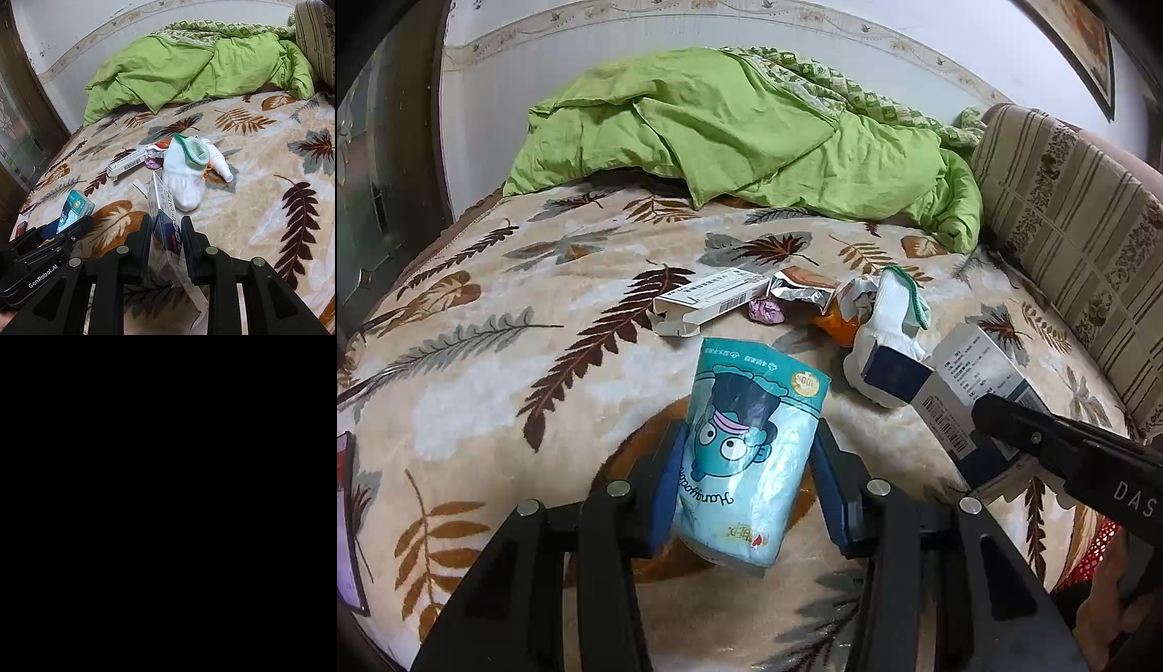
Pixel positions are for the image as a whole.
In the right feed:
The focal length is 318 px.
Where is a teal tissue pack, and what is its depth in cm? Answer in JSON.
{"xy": [750, 455], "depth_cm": 9.5}
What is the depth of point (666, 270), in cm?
32.1
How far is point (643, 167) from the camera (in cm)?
45.1
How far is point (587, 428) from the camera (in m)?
0.174
